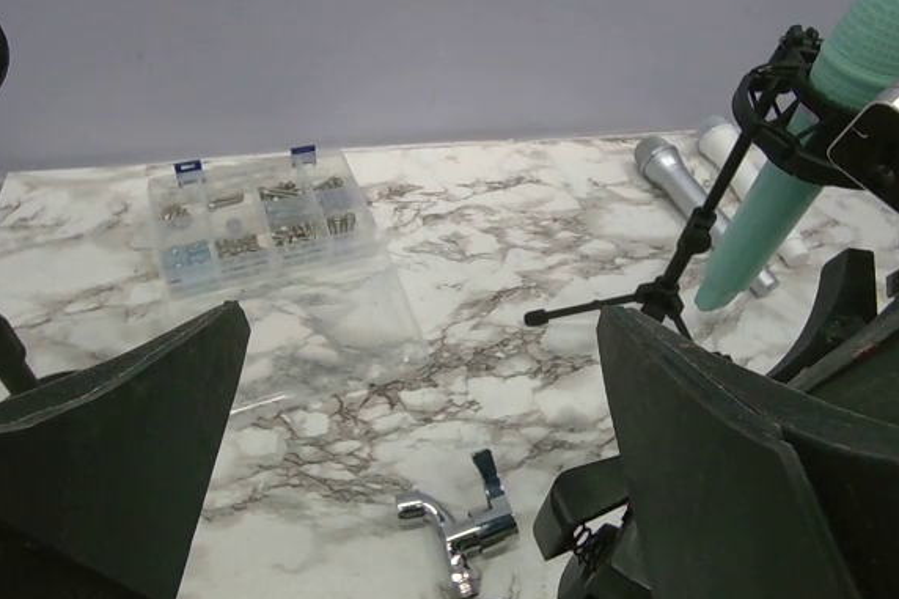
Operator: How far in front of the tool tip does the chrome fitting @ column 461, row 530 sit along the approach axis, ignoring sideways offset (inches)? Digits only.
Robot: 1.6
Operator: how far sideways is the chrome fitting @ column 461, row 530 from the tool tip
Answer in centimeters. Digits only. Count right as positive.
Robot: +1.3
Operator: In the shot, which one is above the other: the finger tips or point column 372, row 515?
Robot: the finger tips
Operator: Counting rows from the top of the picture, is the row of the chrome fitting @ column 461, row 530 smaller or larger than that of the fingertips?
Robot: larger
